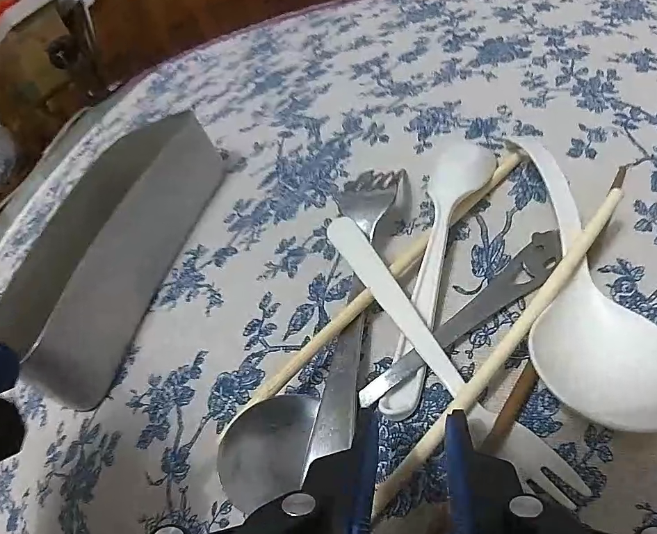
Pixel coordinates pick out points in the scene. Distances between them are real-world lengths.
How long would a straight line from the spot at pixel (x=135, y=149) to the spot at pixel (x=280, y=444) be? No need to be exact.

0.30 meters

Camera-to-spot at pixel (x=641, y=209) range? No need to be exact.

0.16 meters

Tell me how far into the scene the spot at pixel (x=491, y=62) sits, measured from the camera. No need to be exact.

0.29 meters

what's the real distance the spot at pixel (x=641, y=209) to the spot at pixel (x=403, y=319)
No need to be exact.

0.12 meters

